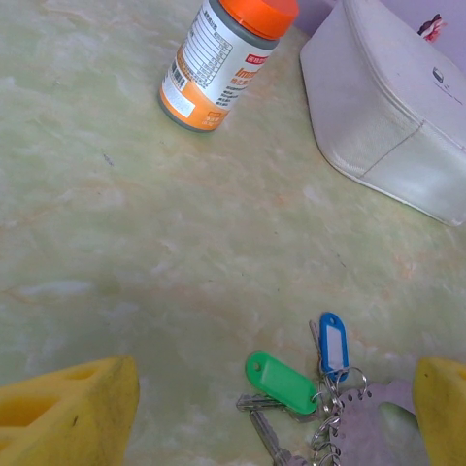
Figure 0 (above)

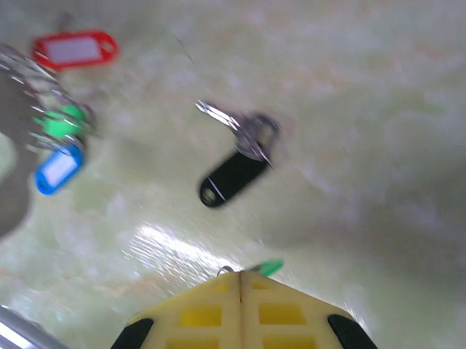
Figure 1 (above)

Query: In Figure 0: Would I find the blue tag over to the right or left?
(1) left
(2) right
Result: (2)
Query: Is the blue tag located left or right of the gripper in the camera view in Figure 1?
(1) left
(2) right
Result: (1)
